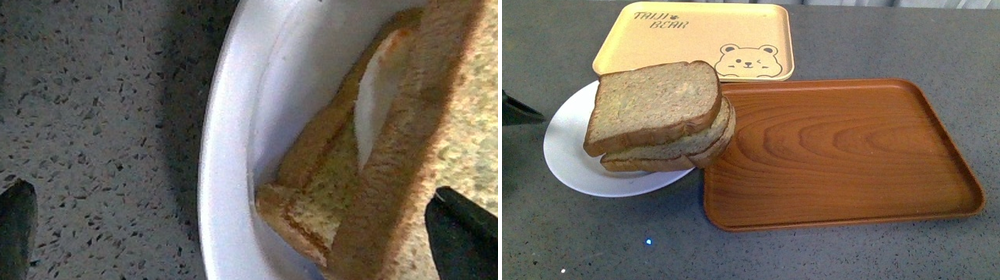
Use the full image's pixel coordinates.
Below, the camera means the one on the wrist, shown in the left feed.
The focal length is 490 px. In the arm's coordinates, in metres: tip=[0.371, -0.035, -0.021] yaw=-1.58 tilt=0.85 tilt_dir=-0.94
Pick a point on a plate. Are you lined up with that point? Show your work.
Plate: at (224, 164)
Going straight down, the gripper lands at: (90, 160)
Offset right in the image ≈ 0.028 m
Offset up in the image ≈ -0.001 m
Image right, in the arm's axes = (cos(yaw), sin(yaw)) = (cos(-1.58), sin(-1.58)) = (-0.009, -1.000)
Image up, in the arm's axes = (-sin(yaw), cos(yaw)) = (1.000, -0.009)
Move = offset right × image right + offset up × image up = 0.028 × (-0.009, -1.000) + (-0.001) × (1.000, -0.009) = (-0.001, -0.028) m
Target = tip + move = (0.371, -0.035) + (-0.001, -0.028) = (0.370, -0.063) m
Length of the move = √((-0.001)² + (-0.028)²) = 0.028 m
Lined up (within 0.02 m)? 0.028 ≥ 0.02, so no
